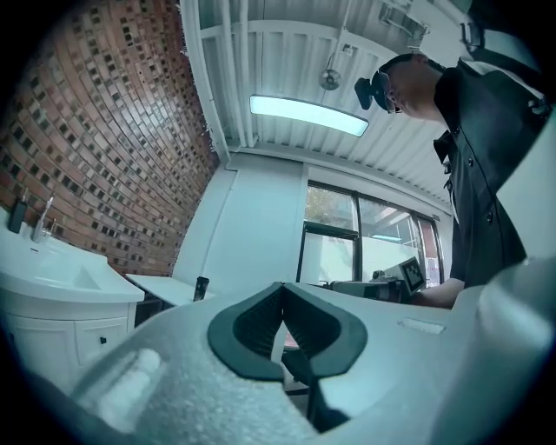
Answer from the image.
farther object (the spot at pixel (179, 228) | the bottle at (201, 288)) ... The spot at pixel (179, 228)
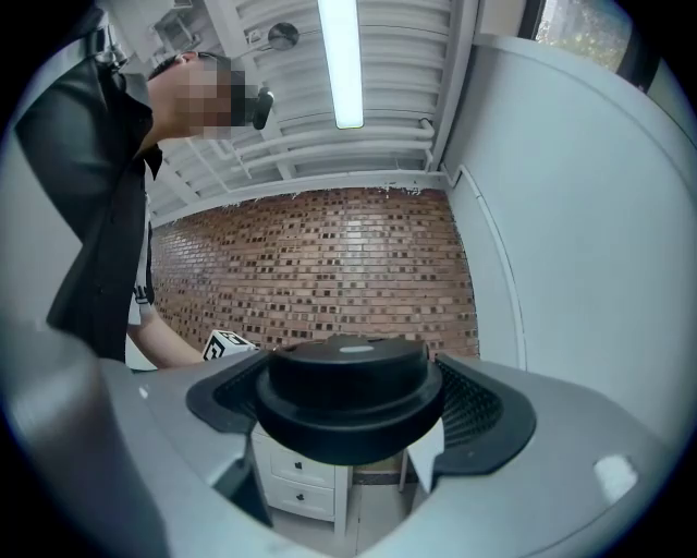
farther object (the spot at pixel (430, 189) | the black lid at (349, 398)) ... The spot at pixel (430, 189)
